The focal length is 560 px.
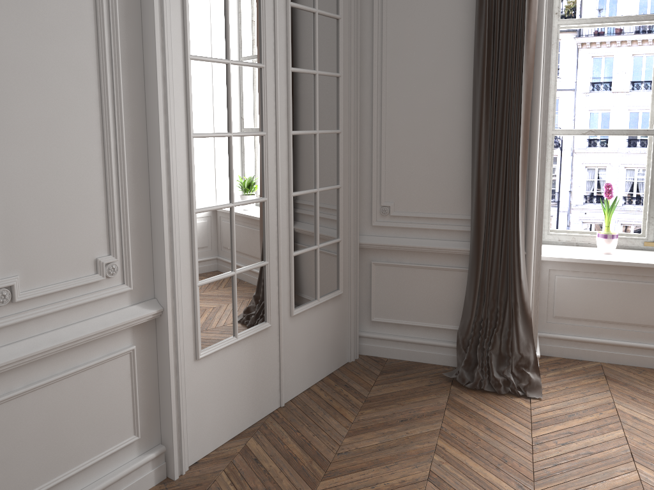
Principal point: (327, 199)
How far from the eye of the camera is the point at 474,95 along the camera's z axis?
3.34 meters

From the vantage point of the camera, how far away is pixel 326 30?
10.6 ft

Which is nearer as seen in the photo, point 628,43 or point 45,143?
point 45,143

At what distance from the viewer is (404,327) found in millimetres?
3729

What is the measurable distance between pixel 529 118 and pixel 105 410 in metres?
2.59

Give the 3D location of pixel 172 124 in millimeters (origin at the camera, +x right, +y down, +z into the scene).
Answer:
(-639, -309, 2340)

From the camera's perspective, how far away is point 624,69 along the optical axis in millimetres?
6255

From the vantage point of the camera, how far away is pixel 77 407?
2.14 meters

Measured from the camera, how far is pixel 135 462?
2357 mm

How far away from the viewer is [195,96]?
8.04 ft

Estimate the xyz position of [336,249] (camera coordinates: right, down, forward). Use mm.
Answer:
(61, 309, 3490)

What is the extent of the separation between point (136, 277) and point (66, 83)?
32.1 inches

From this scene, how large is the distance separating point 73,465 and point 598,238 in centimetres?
326

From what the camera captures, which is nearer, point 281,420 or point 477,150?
point 281,420

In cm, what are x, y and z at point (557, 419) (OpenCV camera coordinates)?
(122, 116, 298)

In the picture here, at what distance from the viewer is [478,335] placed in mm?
3443

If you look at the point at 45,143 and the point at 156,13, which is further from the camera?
the point at 156,13

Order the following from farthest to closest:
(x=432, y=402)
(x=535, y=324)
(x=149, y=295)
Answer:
(x=535, y=324)
(x=432, y=402)
(x=149, y=295)

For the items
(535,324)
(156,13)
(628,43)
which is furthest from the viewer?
(628,43)

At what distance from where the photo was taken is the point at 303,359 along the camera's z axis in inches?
129

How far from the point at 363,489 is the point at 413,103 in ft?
7.15

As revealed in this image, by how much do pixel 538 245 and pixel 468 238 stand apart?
0.41 meters

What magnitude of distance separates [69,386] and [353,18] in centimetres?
249
